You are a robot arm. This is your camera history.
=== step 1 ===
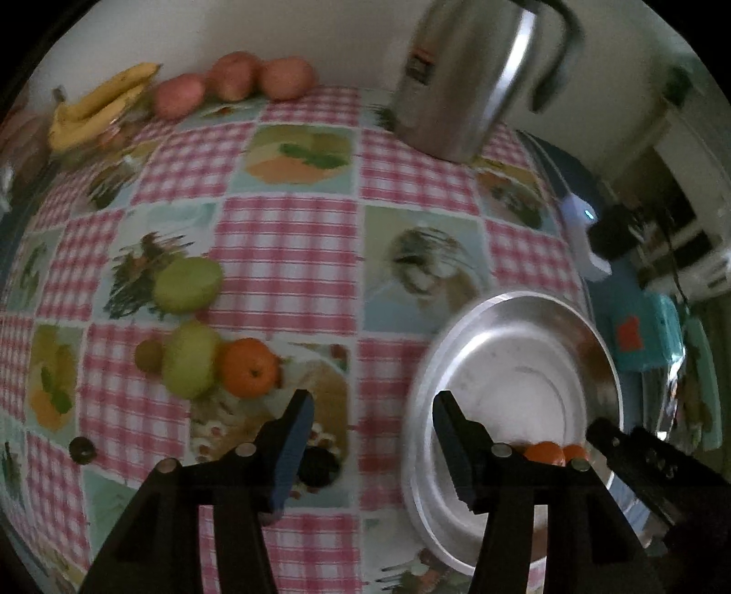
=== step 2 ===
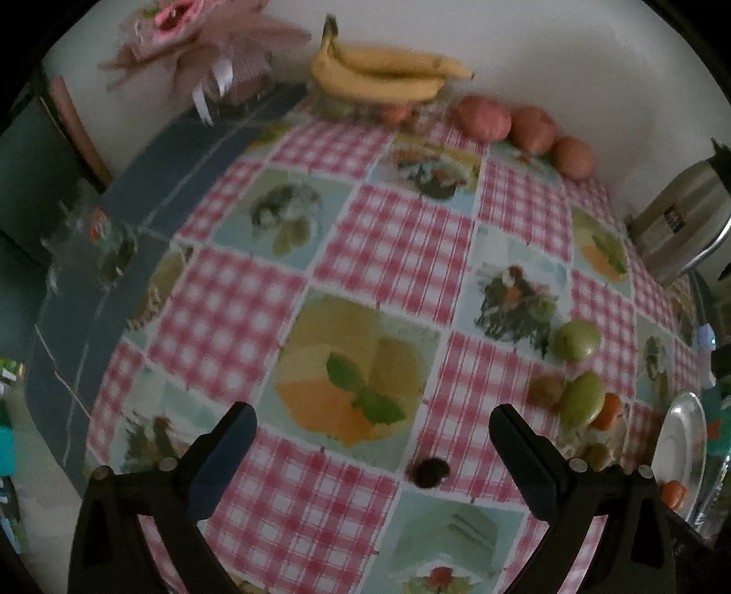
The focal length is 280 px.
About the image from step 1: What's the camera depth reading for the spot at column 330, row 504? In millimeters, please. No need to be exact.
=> Approximately 159mm.
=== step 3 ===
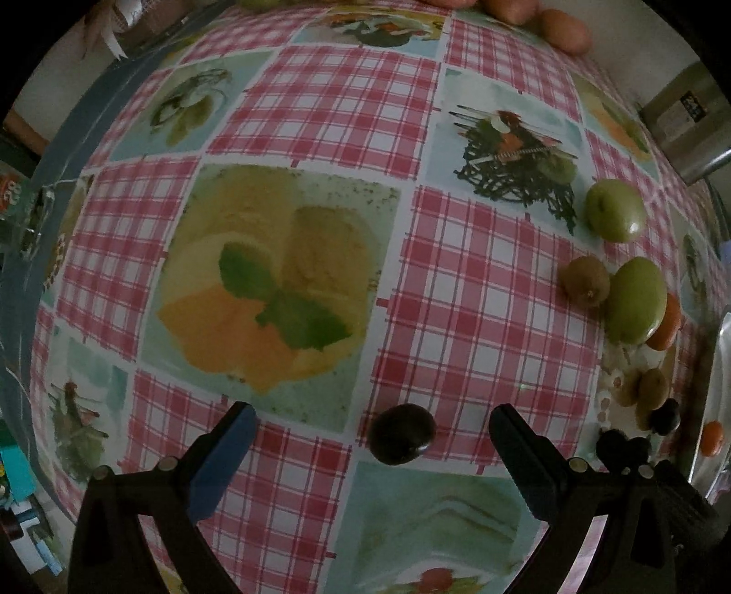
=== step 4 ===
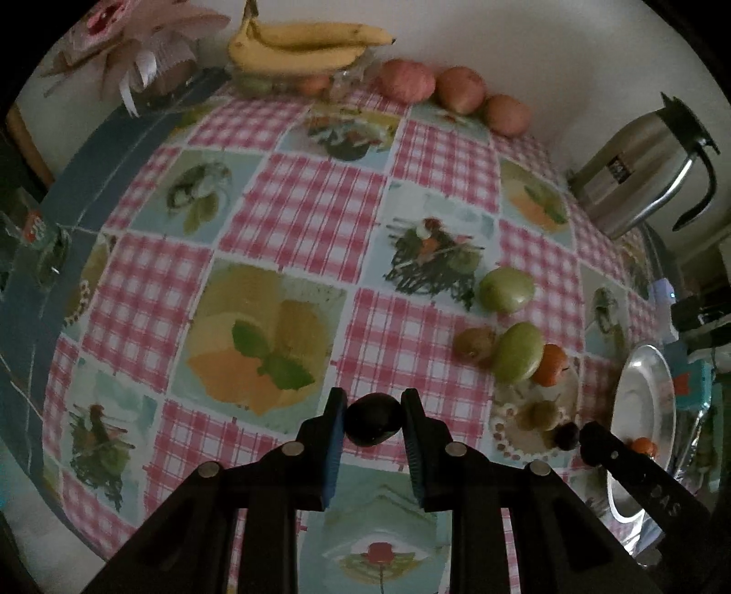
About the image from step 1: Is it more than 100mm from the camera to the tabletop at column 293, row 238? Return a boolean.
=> True
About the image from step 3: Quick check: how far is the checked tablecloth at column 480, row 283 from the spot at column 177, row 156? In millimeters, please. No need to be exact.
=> Approximately 194mm.
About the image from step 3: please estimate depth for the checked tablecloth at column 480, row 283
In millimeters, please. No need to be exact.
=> Approximately 121mm.
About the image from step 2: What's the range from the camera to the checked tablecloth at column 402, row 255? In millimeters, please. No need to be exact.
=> Approximately 245mm.
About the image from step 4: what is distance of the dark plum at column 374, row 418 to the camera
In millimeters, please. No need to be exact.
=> Approximately 106mm.
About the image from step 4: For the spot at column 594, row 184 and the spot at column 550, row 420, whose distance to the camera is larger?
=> The spot at column 594, row 184.
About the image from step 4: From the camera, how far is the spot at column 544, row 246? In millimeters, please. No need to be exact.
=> Approximately 267mm.
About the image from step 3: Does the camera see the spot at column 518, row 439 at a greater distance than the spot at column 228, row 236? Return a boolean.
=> False
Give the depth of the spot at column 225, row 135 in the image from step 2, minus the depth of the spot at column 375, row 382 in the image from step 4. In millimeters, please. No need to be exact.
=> 110mm.
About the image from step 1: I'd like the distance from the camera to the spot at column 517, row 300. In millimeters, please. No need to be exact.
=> Approximately 199mm.
